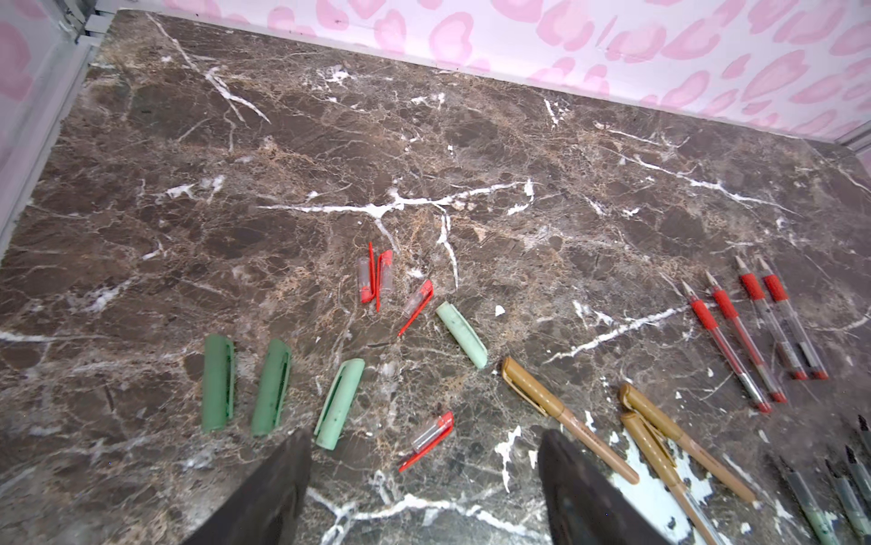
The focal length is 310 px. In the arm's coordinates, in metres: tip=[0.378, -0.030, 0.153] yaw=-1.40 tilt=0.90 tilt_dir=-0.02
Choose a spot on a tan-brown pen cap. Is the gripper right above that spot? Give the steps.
Tan-brown pen cap: pixel (633, 400)
Spot straight below the gripper: (379, 427)
Offset right in the image ≈ 0.218 m
Offset up in the image ≈ 0.018 m
Image right, in the arm's axes = (cos(yaw), sin(yaw)) = (cos(-1.40), sin(-1.40)) = (0.170, -0.985)
Image up, in the arm's axes = (-sin(yaw), cos(yaw)) = (0.985, 0.170)
Move = offset right · image right + offset up · image up = 0.218 · (0.170, -0.985) + 0.018 · (0.985, 0.170) = (0.055, -0.212) m
Target = tip + move = (0.378, -0.030) + (0.055, -0.212) = (0.433, -0.242) m
Length of the move = √(0.055² + (-0.212)²) = 0.219 m
Lined up (within 0.02 m)? 0.219 ≥ 0.02, so no
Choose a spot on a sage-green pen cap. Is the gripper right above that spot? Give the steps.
Sage-green pen cap: pixel (461, 330)
Spot straight below the gripper: (379, 427)
Offset right in the image ≈ 0.062 m
Offset up in the image ≈ 0.069 m
Image right, in the arm's axes = (cos(yaw), sin(yaw)) = (cos(-1.40), sin(-1.40)) = (0.170, -0.985)
Image up, in the arm's axes = (-sin(yaw), cos(yaw)) = (0.985, 0.170)
Move = offset right · image right + offset up · image up = 0.062 · (0.170, -0.985) + 0.069 · (0.985, 0.170) = (0.079, -0.049) m
Target = tip + move = (0.378, -0.030) + (0.079, -0.049) = (0.457, -0.079) m
Length of the move = √(0.079² + (-0.049)²) = 0.093 m
Lined up (within 0.02 m)? 0.093 ≥ 0.02, so no
